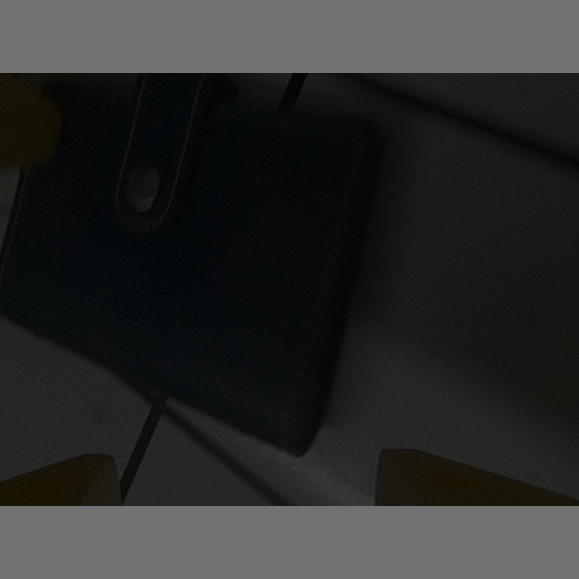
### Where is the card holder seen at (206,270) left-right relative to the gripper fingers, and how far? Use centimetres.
0.9 cm to the left

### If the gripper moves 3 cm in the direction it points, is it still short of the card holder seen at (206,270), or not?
yep

